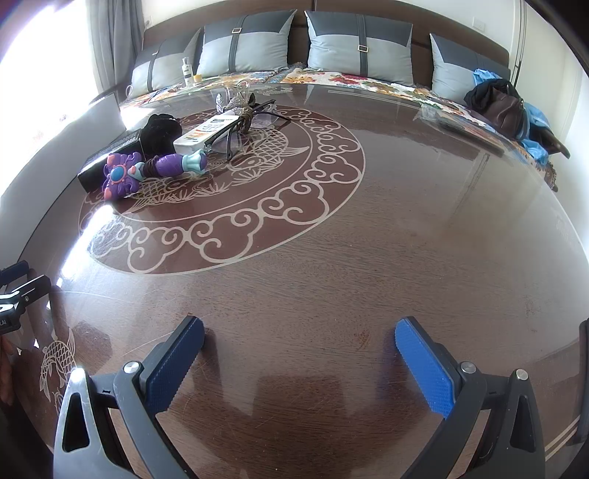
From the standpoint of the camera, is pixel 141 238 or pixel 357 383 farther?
pixel 141 238

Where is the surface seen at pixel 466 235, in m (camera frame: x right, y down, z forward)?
(0.139, -0.014, 0.150)

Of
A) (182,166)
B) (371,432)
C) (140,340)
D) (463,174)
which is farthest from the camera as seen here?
(463,174)

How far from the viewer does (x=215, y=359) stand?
10.2 centimetres

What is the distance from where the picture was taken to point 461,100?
740 millimetres

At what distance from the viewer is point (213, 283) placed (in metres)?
0.128

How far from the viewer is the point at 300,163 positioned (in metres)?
0.199

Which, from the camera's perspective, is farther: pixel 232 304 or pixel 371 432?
pixel 232 304

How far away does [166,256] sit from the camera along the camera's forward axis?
0.455 ft

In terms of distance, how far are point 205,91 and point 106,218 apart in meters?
0.461

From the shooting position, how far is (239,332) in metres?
0.111

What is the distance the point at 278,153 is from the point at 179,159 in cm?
9.7

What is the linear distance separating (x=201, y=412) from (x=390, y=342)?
0.105 metres

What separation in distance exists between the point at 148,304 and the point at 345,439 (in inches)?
5.29

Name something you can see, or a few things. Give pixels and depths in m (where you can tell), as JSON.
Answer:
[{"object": "toy", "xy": [147, 171], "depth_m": 0.171}, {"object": "silver bow", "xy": [235, 101], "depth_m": 0.256}, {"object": "tube", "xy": [204, 134], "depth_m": 0.218}, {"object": "black pouch", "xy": [159, 133], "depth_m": 0.203}, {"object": "small bottle", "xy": [187, 70]}]

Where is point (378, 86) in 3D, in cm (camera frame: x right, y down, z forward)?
(34.1, -71.0, 72.8)

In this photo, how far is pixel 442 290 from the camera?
0.123 m

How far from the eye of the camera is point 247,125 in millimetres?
228
